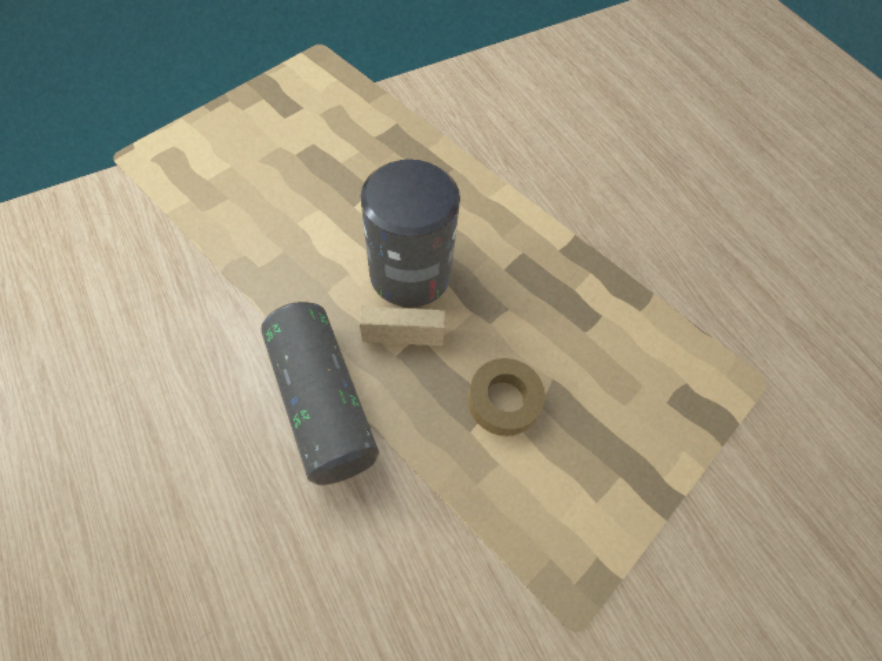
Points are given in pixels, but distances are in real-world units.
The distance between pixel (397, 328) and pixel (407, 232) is 8.7 centimetres.
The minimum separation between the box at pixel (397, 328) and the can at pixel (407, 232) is 1.8 centimetres.
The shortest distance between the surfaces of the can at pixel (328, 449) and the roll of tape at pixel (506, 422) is 8.0 centimetres.
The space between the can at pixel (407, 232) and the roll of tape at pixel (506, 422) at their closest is 7.8 centimetres.
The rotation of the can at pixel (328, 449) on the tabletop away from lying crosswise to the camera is 67 degrees.
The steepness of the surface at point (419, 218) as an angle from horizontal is 0 degrees.
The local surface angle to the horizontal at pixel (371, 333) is 90 degrees.
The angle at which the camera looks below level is 62 degrees.
